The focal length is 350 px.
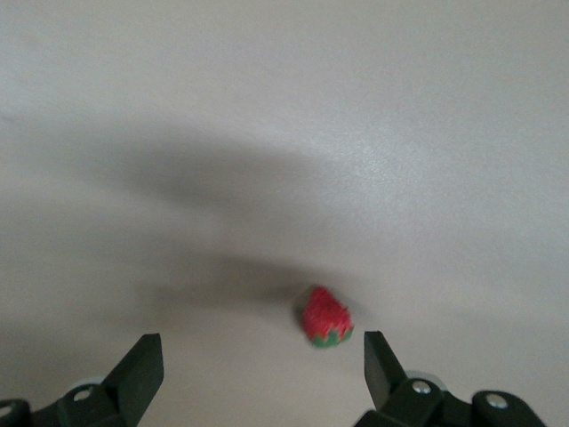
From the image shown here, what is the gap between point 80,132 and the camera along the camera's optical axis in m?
0.209

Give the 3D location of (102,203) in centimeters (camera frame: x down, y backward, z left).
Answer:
(-0.7, -21.5, 11.6)

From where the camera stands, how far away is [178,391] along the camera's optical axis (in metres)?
0.234

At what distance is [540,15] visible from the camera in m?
0.202

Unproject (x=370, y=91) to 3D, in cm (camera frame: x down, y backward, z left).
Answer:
(-7.5, -20.7, -5.0)

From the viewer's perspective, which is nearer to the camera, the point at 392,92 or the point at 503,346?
the point at 392,92

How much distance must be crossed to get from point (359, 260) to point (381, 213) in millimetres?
33

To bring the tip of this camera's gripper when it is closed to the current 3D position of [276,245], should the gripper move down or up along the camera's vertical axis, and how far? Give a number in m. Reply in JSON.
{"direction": "up", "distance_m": 0.040}

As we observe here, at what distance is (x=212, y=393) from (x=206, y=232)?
112 millimetres

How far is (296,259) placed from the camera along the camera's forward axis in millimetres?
222

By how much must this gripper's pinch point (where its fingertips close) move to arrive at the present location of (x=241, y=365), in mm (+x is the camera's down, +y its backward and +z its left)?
(42, -68, 20)

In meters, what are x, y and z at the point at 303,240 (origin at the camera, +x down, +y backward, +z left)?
(0.016, -0.220, -0.011)

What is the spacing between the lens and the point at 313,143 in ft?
0.693

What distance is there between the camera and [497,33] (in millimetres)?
203

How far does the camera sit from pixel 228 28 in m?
0.201

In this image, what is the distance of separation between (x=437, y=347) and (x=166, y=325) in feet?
0.599

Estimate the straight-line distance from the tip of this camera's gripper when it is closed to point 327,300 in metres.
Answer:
0.065

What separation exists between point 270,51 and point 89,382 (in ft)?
0.794

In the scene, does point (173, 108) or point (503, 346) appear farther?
point (503, 346)

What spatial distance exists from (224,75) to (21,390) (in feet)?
0.820

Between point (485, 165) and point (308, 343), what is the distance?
162mm

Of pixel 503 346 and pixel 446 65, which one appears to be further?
pixel 503 346

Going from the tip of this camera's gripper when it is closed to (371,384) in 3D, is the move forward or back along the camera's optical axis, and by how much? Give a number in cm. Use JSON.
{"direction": "back", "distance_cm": 2.6}

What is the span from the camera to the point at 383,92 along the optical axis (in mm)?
207

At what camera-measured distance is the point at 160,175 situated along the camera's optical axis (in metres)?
0.213
